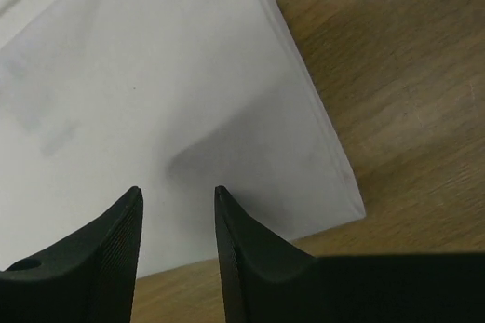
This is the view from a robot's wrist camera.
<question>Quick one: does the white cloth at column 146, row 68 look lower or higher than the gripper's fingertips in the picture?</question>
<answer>The white cloth at column 146, row 68 is higher in the picture.</answer>
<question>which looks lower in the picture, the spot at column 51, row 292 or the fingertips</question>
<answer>The spot at column 51, row 292 is lower in the picture.</answer>
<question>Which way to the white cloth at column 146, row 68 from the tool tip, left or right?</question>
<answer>For the white cloth at column 146, row 68, it's left.</answer>
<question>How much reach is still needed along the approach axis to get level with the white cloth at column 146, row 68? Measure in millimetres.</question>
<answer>Roughly 44 millimetres ahead of the tips.</answer>
